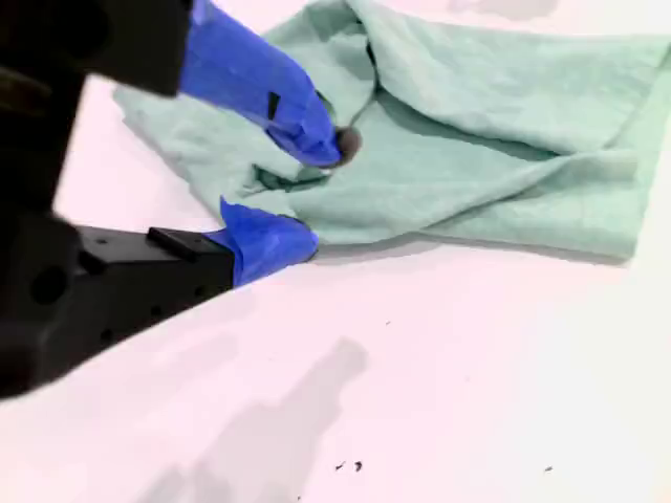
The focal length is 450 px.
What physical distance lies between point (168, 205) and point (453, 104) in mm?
171

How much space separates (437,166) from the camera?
0.234m

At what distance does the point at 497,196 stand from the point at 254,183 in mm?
122

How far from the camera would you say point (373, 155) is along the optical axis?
24.5 cm

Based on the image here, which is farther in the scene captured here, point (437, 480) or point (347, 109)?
point (347, 109)

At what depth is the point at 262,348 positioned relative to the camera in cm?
20.2

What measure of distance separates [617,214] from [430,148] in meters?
0.095

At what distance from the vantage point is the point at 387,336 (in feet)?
0.637

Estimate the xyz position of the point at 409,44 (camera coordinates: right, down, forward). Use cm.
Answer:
(2.9, -12.6, 26.3)

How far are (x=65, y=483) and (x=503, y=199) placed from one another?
22.7 cm

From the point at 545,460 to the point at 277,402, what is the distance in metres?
0.102

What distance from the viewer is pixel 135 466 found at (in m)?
0.184

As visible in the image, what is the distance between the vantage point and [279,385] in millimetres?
191

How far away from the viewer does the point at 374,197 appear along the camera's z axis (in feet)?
0.682

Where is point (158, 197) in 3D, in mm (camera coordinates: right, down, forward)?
(-116, -29, 265)

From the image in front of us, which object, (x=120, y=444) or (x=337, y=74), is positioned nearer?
(x=120, y=444)

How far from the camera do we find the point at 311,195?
21.3 centimetres

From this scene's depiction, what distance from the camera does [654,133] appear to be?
0.720ft

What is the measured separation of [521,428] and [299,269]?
0.393 ft

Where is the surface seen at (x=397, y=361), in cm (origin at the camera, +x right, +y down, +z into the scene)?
(1.6, 5.4, 18.7)

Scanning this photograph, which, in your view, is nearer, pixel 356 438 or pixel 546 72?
pixel 356 438
